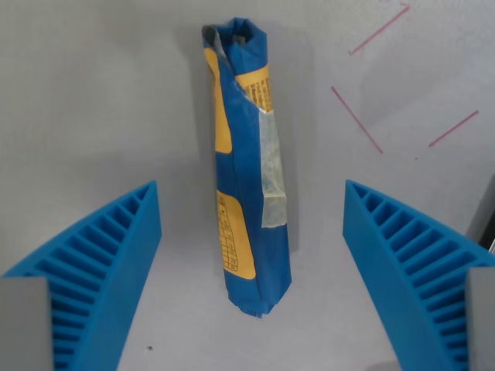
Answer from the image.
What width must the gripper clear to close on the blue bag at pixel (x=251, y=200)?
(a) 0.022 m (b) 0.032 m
b
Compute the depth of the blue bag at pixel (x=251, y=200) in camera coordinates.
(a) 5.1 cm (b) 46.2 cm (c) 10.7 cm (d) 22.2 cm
d
